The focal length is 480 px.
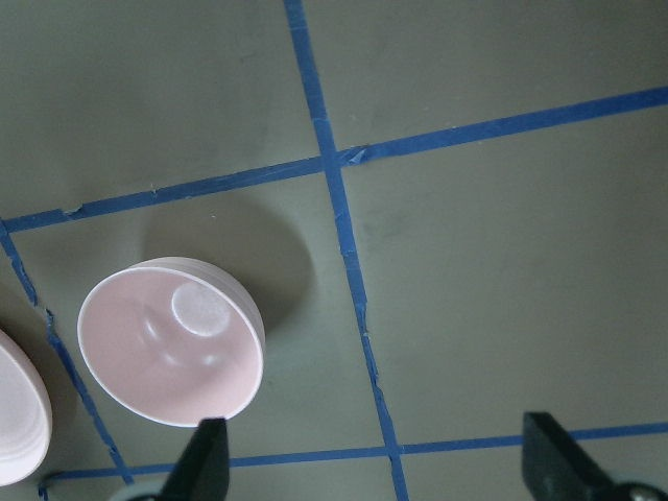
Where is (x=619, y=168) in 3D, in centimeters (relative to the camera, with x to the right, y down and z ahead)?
(16.4, -4.8, 27.8)

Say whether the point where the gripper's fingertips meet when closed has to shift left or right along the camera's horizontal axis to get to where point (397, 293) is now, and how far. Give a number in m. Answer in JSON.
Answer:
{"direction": "right", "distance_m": 0.030}

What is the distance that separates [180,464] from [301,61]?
0.737 ft

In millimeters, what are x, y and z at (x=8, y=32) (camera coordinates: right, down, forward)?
(-194, -131, 286)

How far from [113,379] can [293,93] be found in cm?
22.4

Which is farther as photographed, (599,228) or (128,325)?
(128,325)

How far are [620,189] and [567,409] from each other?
166mm

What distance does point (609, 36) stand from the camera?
25.2 centimetres

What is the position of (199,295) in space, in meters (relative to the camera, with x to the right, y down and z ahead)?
(-0.096, 0.031, 0.342)

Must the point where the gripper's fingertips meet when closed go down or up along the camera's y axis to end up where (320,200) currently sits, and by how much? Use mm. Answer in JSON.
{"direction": "up", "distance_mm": 90}

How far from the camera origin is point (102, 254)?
343 mm

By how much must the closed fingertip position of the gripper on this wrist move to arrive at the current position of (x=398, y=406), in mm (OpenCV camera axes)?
(35, 59, 207)

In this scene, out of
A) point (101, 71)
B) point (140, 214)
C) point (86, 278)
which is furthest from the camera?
point (86, 278)

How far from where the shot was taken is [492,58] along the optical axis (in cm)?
26.3

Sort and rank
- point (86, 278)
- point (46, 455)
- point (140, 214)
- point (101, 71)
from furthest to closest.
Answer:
point (46, 455) → point (86, 278) → point (140, 214) → point (101, 71)

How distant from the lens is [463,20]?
0.842ft

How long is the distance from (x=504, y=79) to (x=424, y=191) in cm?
7.6

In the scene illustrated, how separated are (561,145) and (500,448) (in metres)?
0.23

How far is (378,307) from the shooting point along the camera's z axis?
0.33m

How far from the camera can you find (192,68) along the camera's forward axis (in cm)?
28.2

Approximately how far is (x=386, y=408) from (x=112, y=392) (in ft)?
0.64

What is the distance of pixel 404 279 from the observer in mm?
323

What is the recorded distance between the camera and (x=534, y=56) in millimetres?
260

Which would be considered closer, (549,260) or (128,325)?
(549,260)

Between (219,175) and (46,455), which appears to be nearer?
(219,175)

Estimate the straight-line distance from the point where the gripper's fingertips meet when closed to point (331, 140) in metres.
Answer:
0.18

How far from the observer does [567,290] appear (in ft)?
1.02
